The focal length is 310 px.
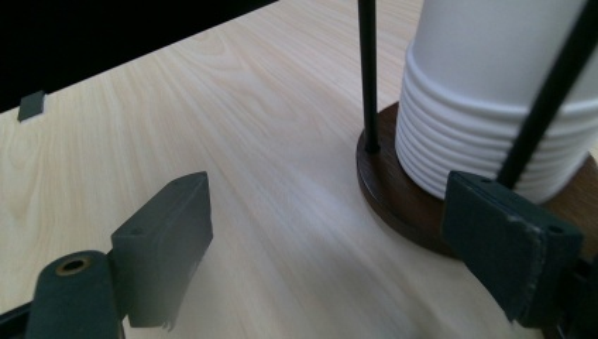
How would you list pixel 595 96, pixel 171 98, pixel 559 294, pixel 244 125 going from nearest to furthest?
1. pixel 559 294
2. pixel 595 96
3. pixel 244 125
4. pixel 171 98

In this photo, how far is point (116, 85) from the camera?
29.0cm

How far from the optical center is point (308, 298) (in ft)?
0.431

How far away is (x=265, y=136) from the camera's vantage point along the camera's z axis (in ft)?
0.677

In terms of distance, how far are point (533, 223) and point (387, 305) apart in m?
0.077

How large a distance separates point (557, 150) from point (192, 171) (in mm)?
181

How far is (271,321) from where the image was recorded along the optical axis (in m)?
0.128

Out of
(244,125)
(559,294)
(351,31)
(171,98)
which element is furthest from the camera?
(351,31)

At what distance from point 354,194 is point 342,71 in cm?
12.0

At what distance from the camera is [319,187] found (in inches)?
6.72

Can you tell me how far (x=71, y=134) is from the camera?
24.6cm

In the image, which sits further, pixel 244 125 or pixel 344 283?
pixel 244 125

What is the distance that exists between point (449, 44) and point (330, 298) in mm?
107

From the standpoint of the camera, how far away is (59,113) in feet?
0.890

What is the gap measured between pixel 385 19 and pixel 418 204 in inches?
8.59

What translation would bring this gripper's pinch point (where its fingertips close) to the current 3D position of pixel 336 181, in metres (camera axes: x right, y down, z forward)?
(0.012, 0.000, 0.059)

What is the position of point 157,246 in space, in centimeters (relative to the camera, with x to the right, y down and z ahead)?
(-2.9, 1.6, 6.3)

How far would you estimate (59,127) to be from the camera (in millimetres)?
256

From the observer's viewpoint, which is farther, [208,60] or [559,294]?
[208,60]

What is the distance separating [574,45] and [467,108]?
0.133ft

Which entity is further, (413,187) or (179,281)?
(413,187)

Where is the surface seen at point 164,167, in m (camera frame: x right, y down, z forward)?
(-0.089, -0.001, 0.202)

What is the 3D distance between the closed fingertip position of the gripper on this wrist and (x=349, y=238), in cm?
4.6

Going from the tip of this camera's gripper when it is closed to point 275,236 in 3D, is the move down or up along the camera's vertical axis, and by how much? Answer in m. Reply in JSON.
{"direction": "down", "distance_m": 0.027}

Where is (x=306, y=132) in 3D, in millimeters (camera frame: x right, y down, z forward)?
(5, -24, 203)

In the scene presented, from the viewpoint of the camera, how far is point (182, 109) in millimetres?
244

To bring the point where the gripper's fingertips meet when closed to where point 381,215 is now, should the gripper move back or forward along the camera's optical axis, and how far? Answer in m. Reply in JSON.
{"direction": "forward", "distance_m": 0.036}
